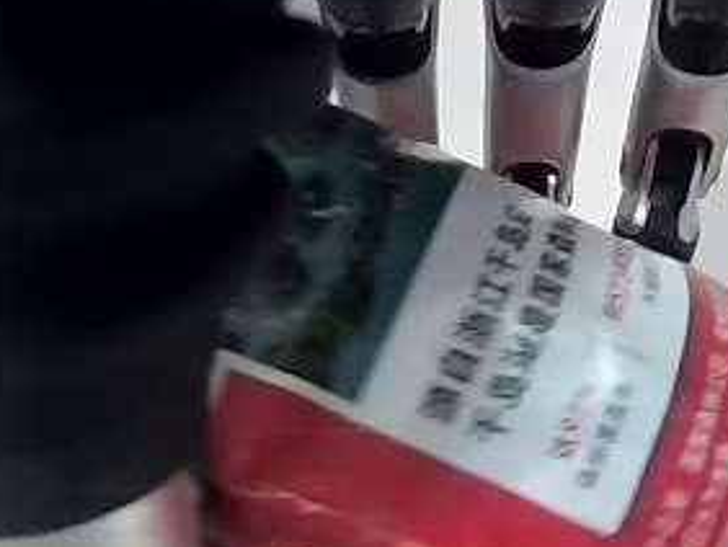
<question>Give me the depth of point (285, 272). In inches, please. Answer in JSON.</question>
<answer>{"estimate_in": 3.2}</answer>
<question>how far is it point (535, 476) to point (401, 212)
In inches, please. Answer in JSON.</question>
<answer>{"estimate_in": 1.2}</answer>
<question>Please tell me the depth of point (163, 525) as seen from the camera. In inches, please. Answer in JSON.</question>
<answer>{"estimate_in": 2.6}</answer>
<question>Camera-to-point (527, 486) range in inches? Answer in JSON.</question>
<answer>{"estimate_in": 2.9}</answer>
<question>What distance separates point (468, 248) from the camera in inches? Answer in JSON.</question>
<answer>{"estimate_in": 3.3}</answer>
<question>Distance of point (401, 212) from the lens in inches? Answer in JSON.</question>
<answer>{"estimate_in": 3.3}</answer>
